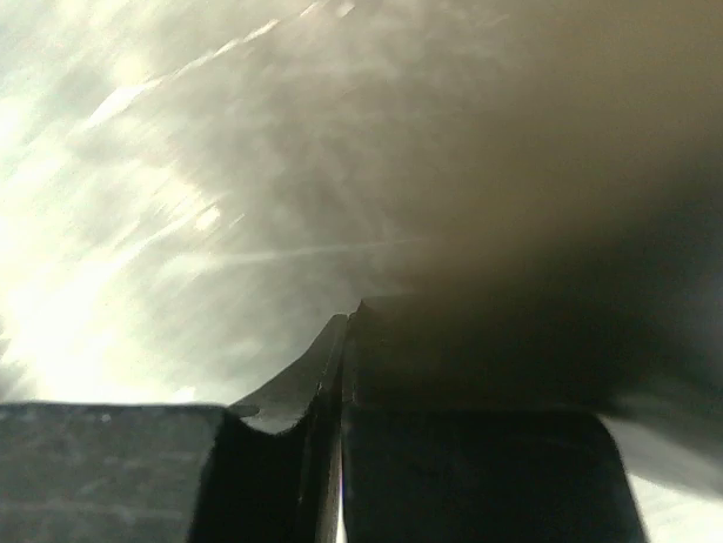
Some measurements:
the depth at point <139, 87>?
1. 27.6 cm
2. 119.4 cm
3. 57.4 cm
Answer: 1
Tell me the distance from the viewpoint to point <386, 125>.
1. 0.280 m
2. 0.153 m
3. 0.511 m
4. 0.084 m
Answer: 1
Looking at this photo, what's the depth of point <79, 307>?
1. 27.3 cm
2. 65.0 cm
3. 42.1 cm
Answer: 1
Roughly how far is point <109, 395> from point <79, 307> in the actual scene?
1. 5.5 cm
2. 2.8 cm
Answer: 1
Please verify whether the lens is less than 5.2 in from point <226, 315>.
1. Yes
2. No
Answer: 2
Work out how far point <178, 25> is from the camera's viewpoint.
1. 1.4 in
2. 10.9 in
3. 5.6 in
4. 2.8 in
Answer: 2
